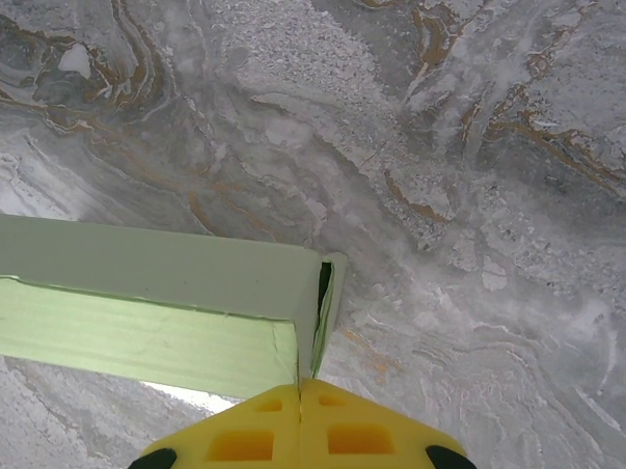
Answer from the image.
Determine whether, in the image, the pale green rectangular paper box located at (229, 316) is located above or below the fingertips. above
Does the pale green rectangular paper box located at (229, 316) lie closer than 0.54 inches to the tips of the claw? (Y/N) N
